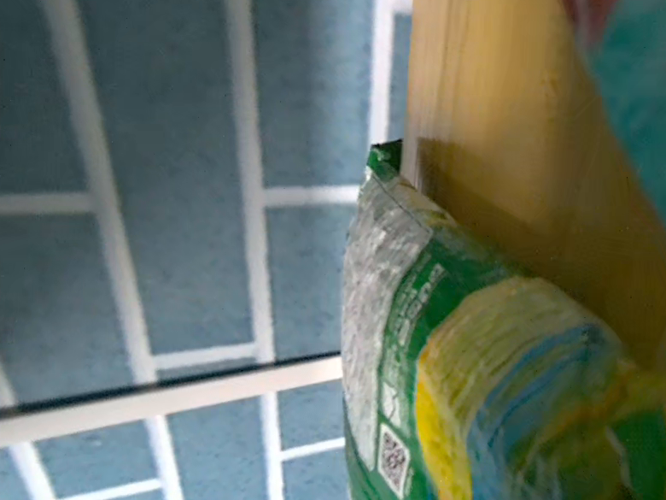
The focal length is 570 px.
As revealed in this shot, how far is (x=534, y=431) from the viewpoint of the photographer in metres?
0.079

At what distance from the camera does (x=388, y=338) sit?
0.404 ft

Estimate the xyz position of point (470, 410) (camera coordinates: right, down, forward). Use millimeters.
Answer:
(22, 25, 92)

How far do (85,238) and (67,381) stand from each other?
58mm

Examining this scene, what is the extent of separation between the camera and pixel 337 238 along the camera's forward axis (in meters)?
0.233

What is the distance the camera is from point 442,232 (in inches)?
4.99

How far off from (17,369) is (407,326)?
17.1 centimetres

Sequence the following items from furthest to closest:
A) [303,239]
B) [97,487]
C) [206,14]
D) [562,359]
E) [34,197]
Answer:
[97,487], [303,239], [34,197], [206,14], [562,359]

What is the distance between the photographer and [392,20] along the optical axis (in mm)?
195

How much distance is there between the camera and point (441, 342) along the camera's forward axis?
0.347ft

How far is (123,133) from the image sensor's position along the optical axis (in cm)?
20.3

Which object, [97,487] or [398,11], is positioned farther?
[97,487]

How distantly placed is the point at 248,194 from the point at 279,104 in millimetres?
32

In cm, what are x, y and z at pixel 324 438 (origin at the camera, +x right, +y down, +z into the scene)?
(-0.3, 8.5, 28.9)

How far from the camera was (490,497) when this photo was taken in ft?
0.288

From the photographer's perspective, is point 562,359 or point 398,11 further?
point 398,11

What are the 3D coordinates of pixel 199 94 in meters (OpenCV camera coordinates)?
(-0.035, -0.042, 0.199)

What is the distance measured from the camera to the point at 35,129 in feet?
0.653

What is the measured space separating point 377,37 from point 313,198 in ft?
0.188

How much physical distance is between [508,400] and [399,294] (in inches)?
1.66

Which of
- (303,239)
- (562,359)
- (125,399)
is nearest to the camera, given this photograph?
(562,359)

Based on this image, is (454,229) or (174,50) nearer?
(454,229)

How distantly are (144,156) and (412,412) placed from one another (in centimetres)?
12.9
